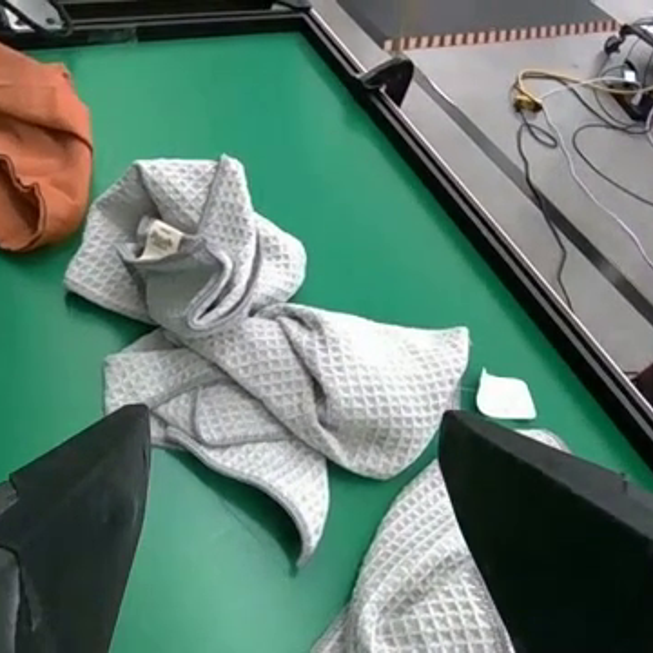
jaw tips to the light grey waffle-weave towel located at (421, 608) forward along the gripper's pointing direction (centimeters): 13.8
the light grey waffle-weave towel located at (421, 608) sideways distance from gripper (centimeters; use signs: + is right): +8.0
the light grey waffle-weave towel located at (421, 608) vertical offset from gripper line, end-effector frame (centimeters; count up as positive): -18.6
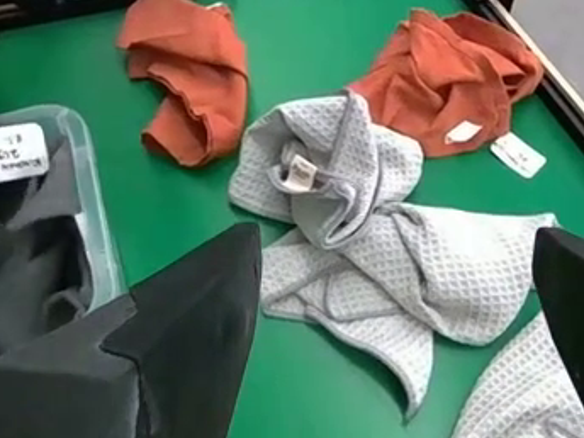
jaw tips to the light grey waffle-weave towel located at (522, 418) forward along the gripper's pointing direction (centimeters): 19.5
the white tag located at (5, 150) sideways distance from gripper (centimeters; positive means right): -23.2
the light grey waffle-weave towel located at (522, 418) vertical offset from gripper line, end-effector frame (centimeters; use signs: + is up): -25.0
